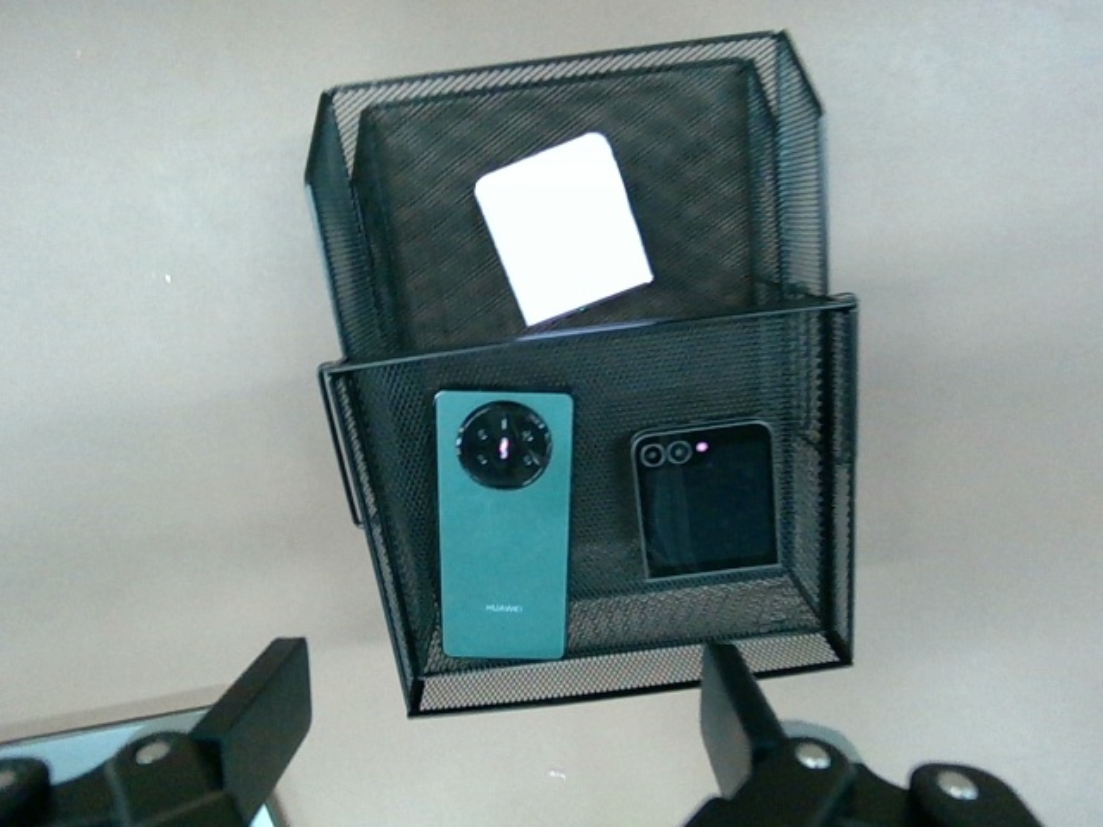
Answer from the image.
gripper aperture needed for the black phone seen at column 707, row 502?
~7.0 cm
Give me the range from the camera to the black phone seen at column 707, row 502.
~34.7 cm
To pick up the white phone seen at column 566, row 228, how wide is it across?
~7.6 cm
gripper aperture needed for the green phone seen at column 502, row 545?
~6.8 cm
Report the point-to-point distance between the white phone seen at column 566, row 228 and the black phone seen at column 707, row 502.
~16.3 cm
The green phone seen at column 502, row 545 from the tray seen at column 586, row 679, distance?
~9.1 cm
